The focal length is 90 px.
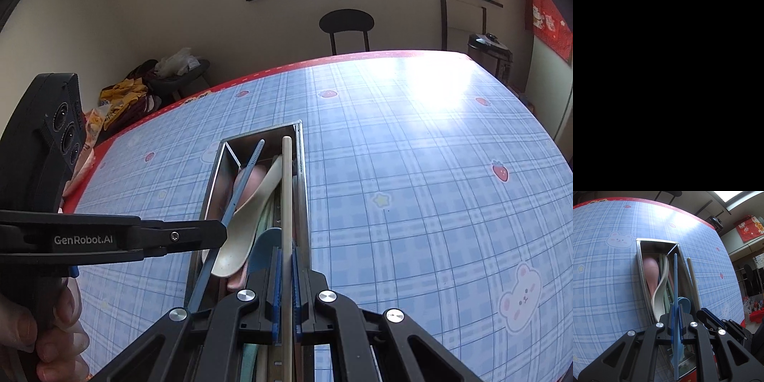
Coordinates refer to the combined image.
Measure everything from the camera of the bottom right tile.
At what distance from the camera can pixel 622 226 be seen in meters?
0.18

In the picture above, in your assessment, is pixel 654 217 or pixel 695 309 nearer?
pixel 695 309

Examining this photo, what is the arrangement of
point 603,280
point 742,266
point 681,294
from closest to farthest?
point 603,280
point 681,294
point 742,266

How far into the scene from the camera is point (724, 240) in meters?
1.41

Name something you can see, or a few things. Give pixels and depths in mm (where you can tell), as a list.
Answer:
- steel utensil box [640, 267]: 136 mm
- blue spoon [685, 303]: 165 mm
- thin blue chopstick [675, 282]
- pink spoon [651, 270]: 167 mm

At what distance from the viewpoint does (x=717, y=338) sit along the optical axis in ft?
0.19

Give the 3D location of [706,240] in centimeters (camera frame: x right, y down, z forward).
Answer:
(16.7, -21.1, 34.7)

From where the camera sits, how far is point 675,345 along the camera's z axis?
105 mm

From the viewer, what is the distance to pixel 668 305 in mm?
182

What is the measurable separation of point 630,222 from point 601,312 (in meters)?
0.23

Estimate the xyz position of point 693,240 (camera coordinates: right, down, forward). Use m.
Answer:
(0.089, -0.172, 0.294)

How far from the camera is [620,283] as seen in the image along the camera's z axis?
0.15 meters

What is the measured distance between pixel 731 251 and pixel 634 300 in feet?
6.06

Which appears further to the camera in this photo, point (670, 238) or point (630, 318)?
point (670, 238)

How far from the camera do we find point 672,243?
0.600 feet

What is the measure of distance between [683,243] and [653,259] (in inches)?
5.56

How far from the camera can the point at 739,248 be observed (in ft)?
3.80

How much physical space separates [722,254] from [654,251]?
39.3cm
